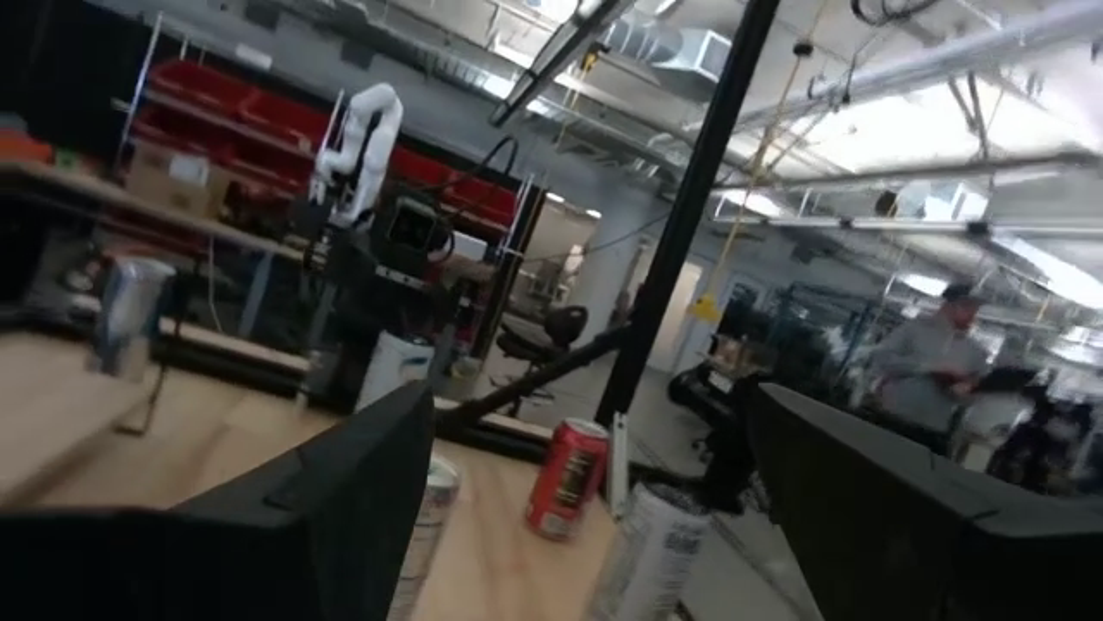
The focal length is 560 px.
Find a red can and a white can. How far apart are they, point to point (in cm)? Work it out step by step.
Red can: at (573, 473), depth ≈ 59.1 cm
White can: at (664, 525), depth ≈ 37.5 cm
Difference in the image plane ≈ 6.0 cm
Depth difference = 59.1 − 37.5 = 21.6 cm
Straight-line distance = √(difference in the image plane² + depth difference²) = √(6.0² + 21.6²) = 22.4 cm
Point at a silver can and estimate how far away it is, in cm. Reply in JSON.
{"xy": [140, 275], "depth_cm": 55.2}
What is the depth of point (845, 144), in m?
4.163
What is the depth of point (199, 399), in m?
0.623
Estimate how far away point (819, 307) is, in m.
4.715
